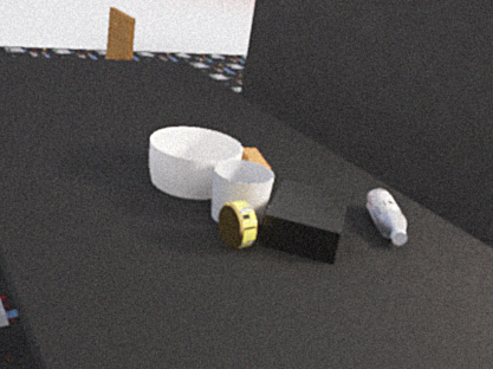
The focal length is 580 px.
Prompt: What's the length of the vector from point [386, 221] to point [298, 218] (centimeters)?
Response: 21.5

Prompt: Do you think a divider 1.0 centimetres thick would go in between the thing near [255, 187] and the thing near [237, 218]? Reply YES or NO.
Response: YES

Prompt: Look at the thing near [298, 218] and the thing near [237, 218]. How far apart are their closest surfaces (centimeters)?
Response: 2.6

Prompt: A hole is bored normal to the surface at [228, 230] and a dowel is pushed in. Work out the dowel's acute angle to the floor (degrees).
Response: 0

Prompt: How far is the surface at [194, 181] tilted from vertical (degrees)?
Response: 6

